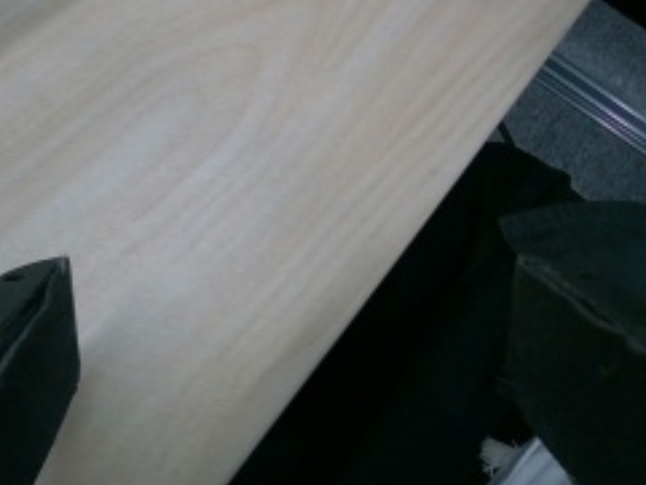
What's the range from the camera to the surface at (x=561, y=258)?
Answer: Its depth is about 272 millimetres.
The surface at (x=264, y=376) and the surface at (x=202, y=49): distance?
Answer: They're about 86 millimetres apart.
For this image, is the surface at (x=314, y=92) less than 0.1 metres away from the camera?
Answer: nope
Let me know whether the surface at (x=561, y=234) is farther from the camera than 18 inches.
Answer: nope
